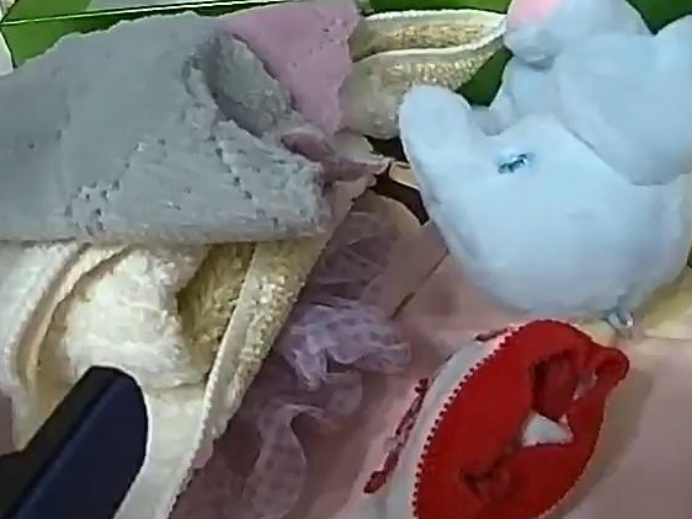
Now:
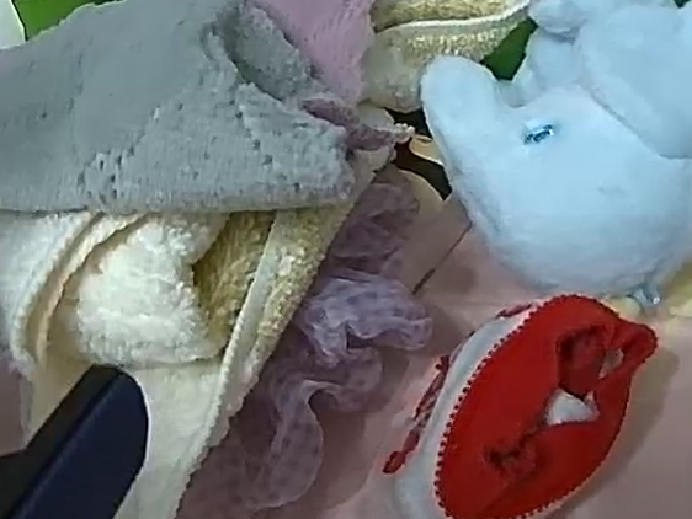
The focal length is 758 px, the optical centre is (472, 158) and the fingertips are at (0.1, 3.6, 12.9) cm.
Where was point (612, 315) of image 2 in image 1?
[585, 339]
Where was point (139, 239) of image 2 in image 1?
[125, 268]
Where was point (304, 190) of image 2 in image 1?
[282, 223]
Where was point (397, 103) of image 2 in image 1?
[375, 131]
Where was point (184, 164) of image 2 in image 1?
[166, 198]
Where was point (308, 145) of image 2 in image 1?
[285, 181]
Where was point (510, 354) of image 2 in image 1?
[486, 378]
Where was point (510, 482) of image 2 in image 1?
[485, 503]
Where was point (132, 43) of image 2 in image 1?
[116, 74]
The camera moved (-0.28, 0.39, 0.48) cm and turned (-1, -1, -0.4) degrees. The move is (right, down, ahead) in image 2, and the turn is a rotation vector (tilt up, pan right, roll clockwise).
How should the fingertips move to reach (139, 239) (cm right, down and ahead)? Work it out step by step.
Match in image 1: (125, 268)
Lens distortion: too large to triangulate
Estimated depth ≈ 14.3 cm
Right of the camera ≈ -6.8 cm
Down from the camera ≈ 1.6 cm
Offset = (right, down, depth) − fingertips = (-6.8, 1.6, 14.3) − (0.1, 3.6, 12.9) = (-6.9, -2.0, 1.4) cm
Between the fingers? no
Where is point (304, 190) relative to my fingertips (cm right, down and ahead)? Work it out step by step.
Match in image 1: (282, 223)
Lens distortion: too large to triangulate
Estimated depth ≈ 12.9 cm
Right of the camera = (x − centre x) × depth ÷ focal length = (304 − 472) × 12.9 ÷ 758 = -2.9 cm
Down from the camera = (y − centre y) × depth ÷ focal length = (190 − 158) × 12.9 ÷ 758 = 0.5 cm
Offset = (right, down, depth) − fingertips = (-2.9, 0.5, 12.9) − (0.1, 3.6, 12.9) = (-3.0, -3.1, 0.0) cm
Between the fingers? no
